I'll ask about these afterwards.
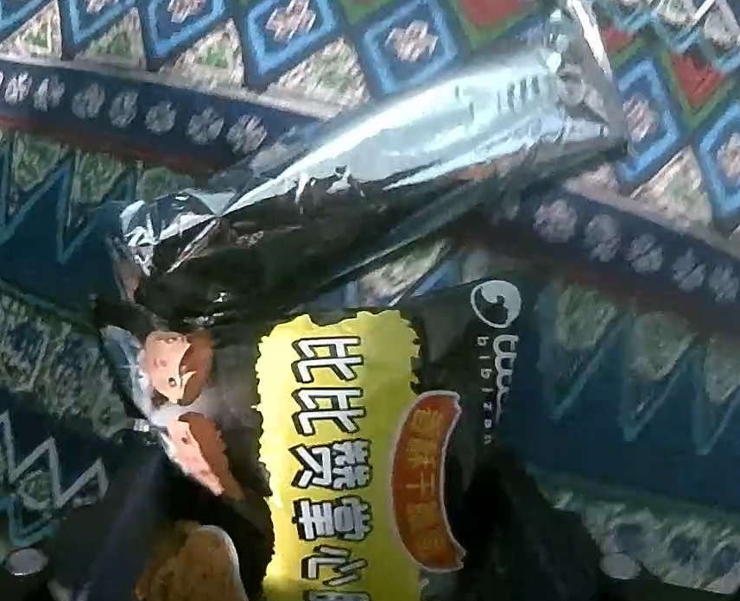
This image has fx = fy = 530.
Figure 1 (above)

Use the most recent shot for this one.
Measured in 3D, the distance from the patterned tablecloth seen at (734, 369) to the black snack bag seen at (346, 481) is 104 mm.
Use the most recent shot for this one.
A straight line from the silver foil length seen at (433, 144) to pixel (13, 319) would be 120 mm long.
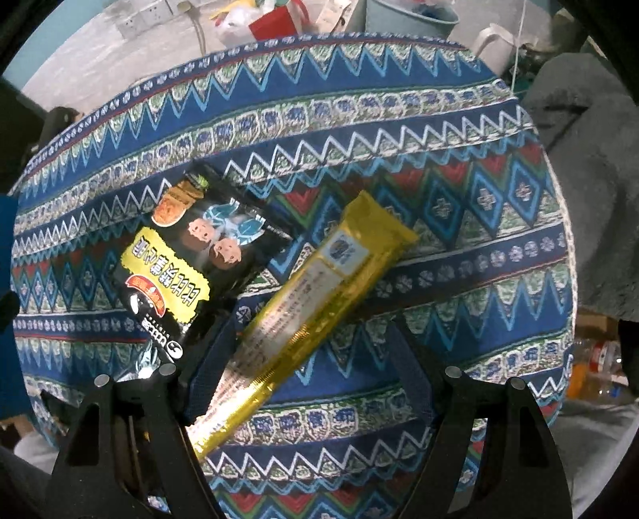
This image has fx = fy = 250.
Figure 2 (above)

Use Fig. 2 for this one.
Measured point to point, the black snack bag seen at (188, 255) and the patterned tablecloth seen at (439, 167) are 168 mm apart.
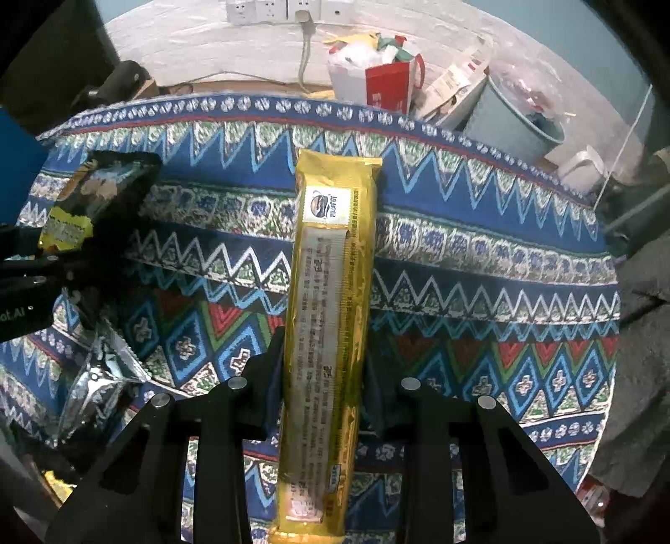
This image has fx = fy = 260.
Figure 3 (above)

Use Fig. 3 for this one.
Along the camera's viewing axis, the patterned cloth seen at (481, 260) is 145 mm out.
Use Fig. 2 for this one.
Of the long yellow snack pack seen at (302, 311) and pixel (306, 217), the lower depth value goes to the long yellow snack pack seen at (302, 311).
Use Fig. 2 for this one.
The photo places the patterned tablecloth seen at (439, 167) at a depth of 143 mm.
